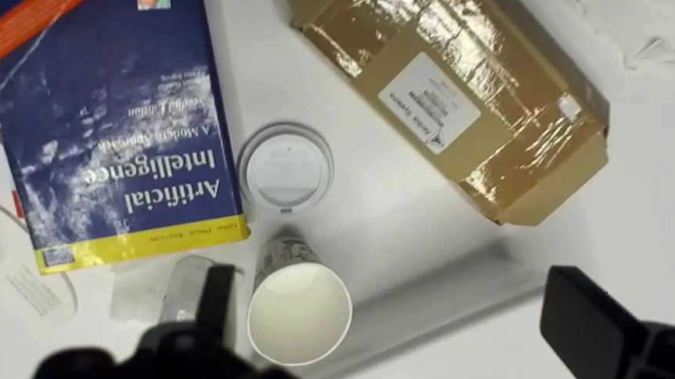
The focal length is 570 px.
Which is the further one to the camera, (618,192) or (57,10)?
(618,192)

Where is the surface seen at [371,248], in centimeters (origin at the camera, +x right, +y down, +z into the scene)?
(3.3, 6.0, 57.4)

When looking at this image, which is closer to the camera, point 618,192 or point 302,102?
point 302,102

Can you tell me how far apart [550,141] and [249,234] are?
0.904 feet

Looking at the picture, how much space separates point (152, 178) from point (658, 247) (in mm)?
519

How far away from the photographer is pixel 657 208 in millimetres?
620

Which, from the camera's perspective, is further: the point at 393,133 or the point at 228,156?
the point at 393,133

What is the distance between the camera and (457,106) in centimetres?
50.1

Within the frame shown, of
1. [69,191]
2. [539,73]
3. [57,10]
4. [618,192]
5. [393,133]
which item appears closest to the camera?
[57,10]

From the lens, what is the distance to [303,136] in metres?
0.519

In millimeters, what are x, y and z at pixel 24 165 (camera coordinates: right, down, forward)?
(-258, -21, 451)

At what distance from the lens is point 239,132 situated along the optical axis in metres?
0.522

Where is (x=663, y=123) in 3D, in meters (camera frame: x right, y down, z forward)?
(0.317, -0.063, 0.600)

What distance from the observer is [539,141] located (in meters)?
0.520

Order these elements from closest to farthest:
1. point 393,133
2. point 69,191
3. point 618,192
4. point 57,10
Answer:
point 57,10 → point 69,191 → point 393,133 → point 618,192

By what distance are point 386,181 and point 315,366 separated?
188mm

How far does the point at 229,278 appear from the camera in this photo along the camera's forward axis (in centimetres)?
14.5

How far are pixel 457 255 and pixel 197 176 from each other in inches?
10.88

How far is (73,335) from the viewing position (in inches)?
21.06

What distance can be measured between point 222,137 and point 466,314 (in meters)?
0.251

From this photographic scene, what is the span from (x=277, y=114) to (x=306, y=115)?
27 mm

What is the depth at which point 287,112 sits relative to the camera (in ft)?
1.726

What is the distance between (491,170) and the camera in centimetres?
52.3
